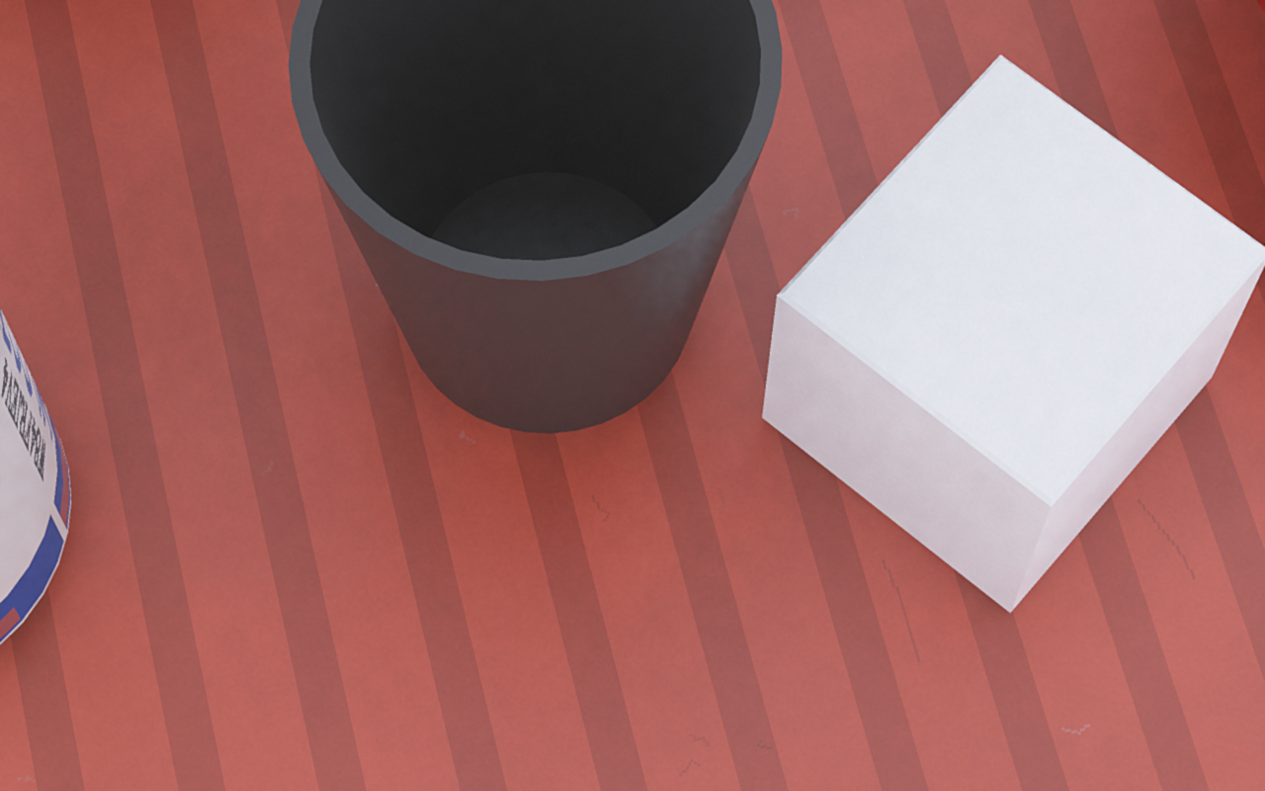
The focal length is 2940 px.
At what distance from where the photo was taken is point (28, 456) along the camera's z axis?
43.2 centimetres

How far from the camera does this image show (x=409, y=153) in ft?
1.524

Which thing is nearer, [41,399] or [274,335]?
[41,399]

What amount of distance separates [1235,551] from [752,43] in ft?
0.395

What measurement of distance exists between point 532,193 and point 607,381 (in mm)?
49

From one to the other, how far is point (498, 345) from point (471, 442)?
1.89 inches

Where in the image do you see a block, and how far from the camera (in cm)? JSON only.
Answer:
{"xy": [1005, 329], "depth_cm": 43.1}

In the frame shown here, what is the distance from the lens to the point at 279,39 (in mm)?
505

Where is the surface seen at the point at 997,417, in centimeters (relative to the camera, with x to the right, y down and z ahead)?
(5.3, 0.3, 42.5)

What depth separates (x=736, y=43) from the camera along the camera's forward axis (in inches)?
16.76

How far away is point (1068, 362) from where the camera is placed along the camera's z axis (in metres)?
0.429

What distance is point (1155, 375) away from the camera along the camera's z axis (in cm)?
42.8

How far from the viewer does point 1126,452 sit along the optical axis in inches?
17.78

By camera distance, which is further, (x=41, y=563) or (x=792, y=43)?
(x=792, y=43)

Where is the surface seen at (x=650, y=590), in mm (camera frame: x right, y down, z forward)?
(3, 31, 466)

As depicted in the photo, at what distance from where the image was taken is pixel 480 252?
1.590 ft

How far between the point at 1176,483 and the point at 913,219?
71 millimetres
